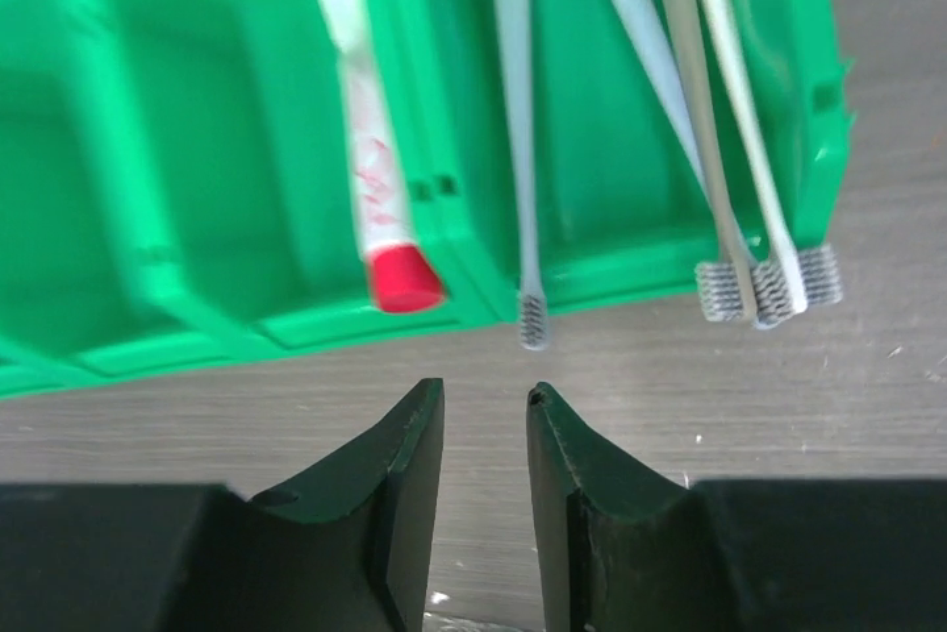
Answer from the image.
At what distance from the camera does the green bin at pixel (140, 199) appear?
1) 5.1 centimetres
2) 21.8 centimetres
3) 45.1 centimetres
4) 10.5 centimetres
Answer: 2
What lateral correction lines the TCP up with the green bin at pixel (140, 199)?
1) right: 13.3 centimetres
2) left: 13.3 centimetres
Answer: 2
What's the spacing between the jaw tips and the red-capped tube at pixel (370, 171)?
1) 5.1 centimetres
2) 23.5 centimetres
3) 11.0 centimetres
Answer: 3
